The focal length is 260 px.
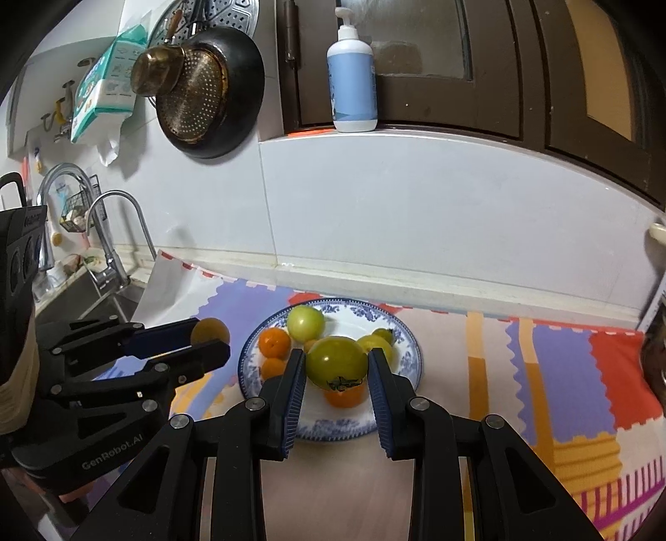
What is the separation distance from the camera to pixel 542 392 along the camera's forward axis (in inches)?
8.74

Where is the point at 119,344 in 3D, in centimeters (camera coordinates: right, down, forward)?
(-13.7, 3.7, 11.5)

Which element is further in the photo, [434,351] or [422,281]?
[422,281]

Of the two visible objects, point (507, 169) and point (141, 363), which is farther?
point (141, 363)

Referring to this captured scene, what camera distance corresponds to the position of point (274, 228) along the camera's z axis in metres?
0.39

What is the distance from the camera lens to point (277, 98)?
315mm

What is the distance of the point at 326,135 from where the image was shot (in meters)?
0.29

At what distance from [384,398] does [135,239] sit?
2.502 ft

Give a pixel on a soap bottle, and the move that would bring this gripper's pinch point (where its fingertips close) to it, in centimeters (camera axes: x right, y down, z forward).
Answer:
(353,79), offset (1.9, -28.7, 10.7)

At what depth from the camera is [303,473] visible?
190 mm

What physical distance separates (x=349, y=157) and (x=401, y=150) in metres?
0.07

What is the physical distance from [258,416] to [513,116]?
42.1 centimetres

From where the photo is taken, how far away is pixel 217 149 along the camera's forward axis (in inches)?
12.43

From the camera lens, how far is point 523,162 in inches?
8.57

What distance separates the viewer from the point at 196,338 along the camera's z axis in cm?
14.6

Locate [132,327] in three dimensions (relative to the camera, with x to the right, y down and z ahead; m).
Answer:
(-0.131, 0.027, 0.125)

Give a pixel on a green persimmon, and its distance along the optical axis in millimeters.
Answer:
(337, 361), 112 millimeters

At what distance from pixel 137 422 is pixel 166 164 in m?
0.50

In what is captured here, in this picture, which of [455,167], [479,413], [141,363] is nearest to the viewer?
[479,413]
